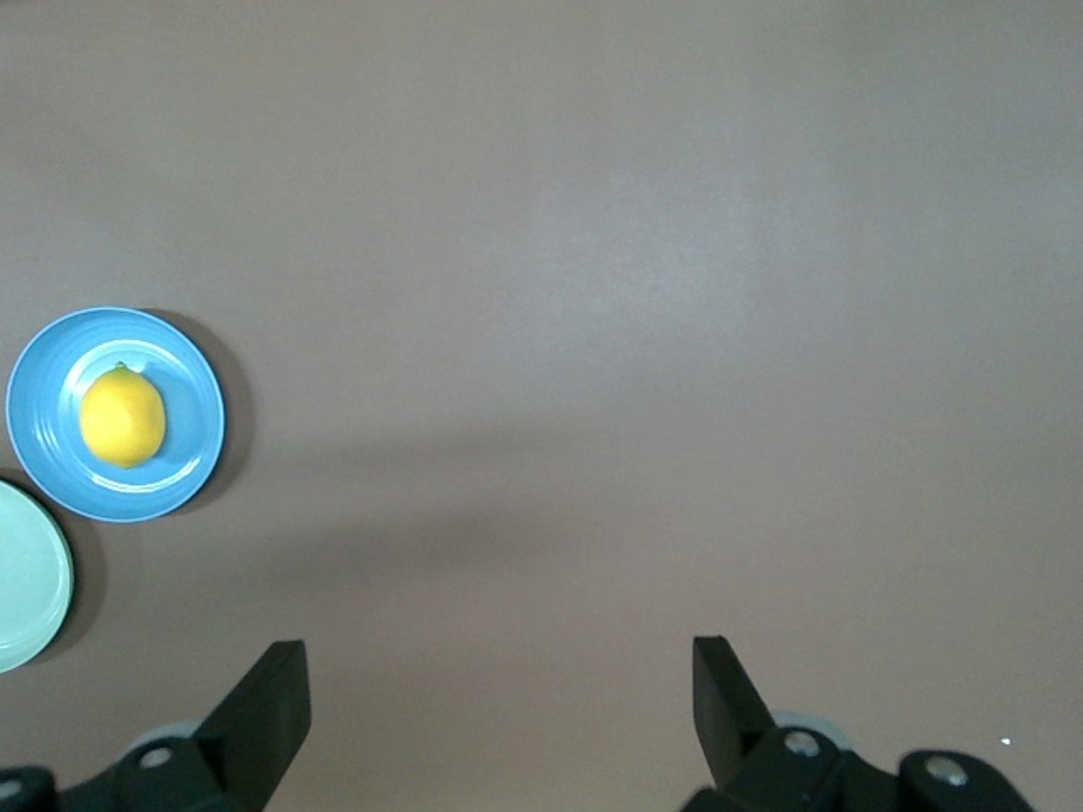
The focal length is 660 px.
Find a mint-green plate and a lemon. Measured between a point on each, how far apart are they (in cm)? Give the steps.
Mint-green plate: at (19, 577), depth: about 61.7 cm
Lemon: at (126, 418), depth: about 55.4 cm
Difference across the image: about 20.9 cm
Depth difference = 61.7 - 55.4 = 6.3 cm
Total distance = sqrt(difference across the image^2 + depth difference^2) = sqrt(20.9^2 + 6.3^2) = 21.8 cm
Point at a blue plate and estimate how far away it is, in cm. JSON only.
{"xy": [188, 425], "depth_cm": 60.4}
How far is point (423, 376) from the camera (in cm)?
60.9
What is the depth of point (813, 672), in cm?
63.7
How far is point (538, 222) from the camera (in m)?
0.59
